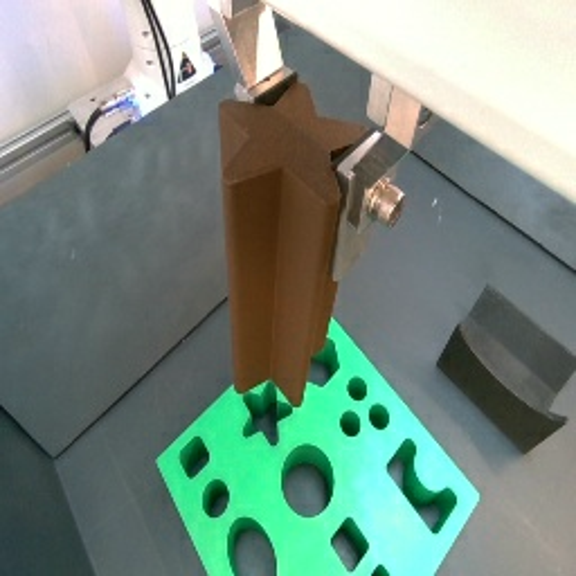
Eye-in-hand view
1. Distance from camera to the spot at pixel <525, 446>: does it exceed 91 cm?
no
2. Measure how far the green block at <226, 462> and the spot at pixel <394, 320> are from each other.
26.9 cm
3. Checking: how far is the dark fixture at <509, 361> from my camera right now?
45.0 cm
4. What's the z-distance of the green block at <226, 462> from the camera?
35.9 cm
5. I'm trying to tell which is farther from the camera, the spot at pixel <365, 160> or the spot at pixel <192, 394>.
the spot at pixel <192, 394>
